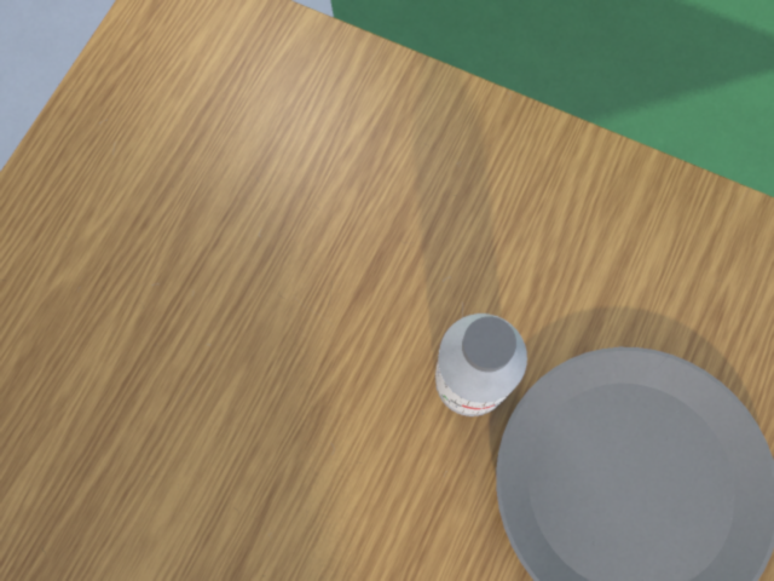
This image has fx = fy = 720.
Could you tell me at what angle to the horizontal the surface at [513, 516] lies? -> approximately 33°
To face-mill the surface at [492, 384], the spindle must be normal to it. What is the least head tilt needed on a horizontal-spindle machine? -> approximately 26°
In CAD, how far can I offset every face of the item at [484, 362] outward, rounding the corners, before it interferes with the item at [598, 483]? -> approximately 10 mm
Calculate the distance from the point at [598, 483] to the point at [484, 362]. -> approximately 180 mm
